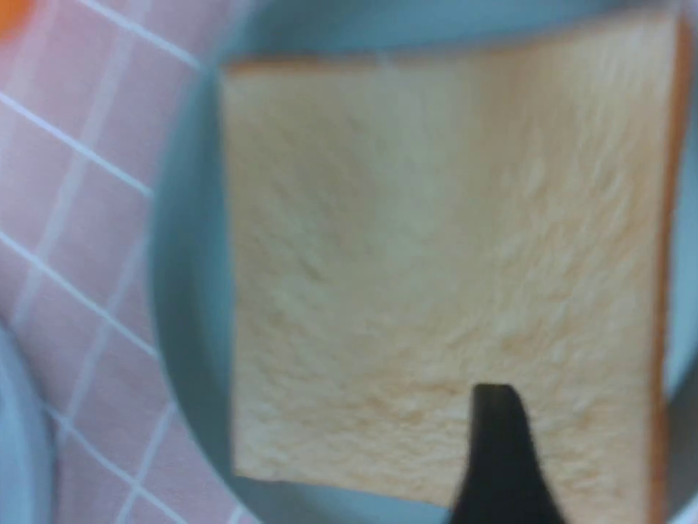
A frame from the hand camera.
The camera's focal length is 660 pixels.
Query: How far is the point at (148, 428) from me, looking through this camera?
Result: 28.2 cm.
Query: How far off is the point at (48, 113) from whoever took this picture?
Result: 31.7 cm.
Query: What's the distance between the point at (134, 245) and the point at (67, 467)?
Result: 9.9 cm.
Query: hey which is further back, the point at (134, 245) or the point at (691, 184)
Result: The point at (134, 245).
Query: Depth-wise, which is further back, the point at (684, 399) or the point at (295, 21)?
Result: The point at (295, 21).
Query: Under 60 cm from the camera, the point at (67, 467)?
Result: Yes.
